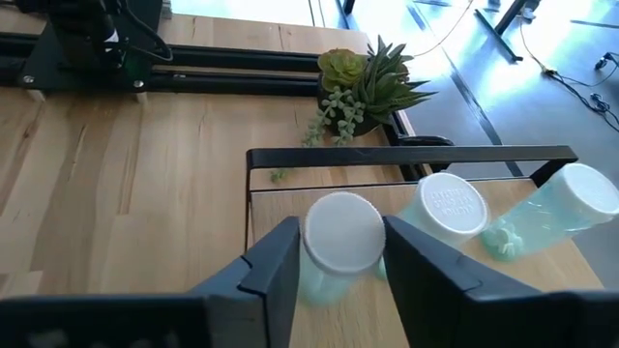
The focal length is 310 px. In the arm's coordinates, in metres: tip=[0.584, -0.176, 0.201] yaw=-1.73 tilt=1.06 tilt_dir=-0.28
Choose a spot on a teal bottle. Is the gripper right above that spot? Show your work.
Teal bottle: at (340, 246)
Spot straight below the gripper: (345, 227)
Gap right in the image ≈ -0.003 m
Gap up in the image ≈ -0.011 m
Image right, in the arm's axes = (cos(yaw), sin(yaw)) = (cos(-1.73), sin(-1.73)) = (-0.159, -0.987)
Image up, in the arm's axes = (-sin(yaw), cos(yaw)) = (0.987, -0.159)
Move = gap right · image right + gap up · image up = -0.003 · (-0.159, -0.987) + (-0.011) · (0.987, -0.159) = (-0.010, 0.005) m
New position = tip + move = (0.584, -0.176) + (-0.010, 0.005) = (0.574, -0.171) m
Distance to move = √((-0.010)² + 0.005²) = 0.011 m
Lined up (within 0.02 m)? 0.011 < 0.02, so yes
